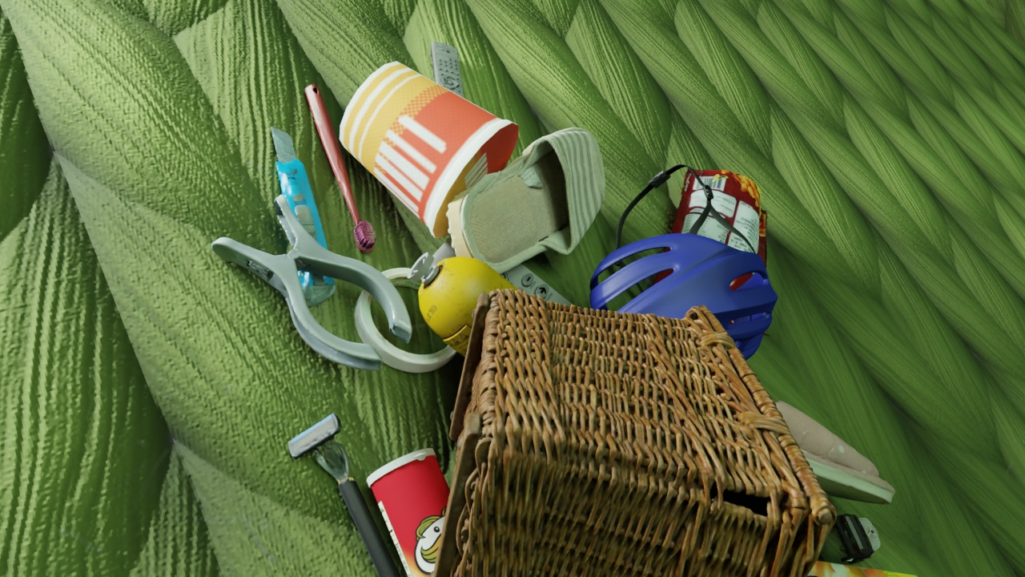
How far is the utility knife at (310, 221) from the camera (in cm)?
62.8
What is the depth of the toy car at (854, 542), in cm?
68.7
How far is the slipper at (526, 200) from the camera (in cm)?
70.5
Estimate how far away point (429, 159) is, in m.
0.610
